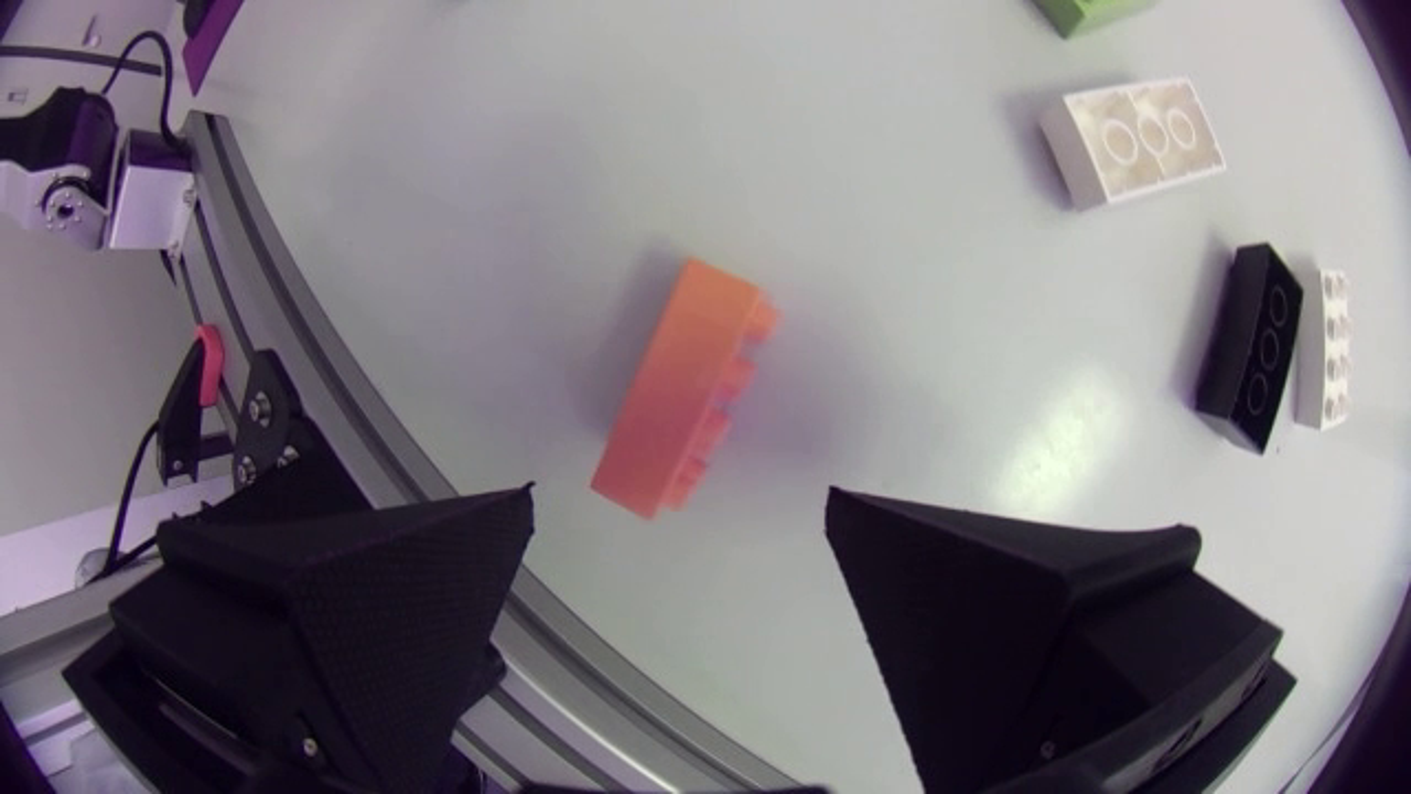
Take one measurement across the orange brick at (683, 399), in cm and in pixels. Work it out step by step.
True size ≈ 6.2 cm
Edge pixels: (635, 511), (736, 276)
Size in pixels = √((736 − 635)² + (511 − 276)²) = 256 px
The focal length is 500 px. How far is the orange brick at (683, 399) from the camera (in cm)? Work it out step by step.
Distance from the camera = focal length × true size / size in pixels = 500 × 6.2 / 256 = 12.1 cm
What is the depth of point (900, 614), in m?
0.079
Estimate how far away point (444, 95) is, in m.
0.162
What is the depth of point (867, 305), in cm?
13.2
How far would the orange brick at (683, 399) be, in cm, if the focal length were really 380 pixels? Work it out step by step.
Distance from the camera = focal length × true size / size in pixels = 380 × 6.2 / 256 = 9.2 cm
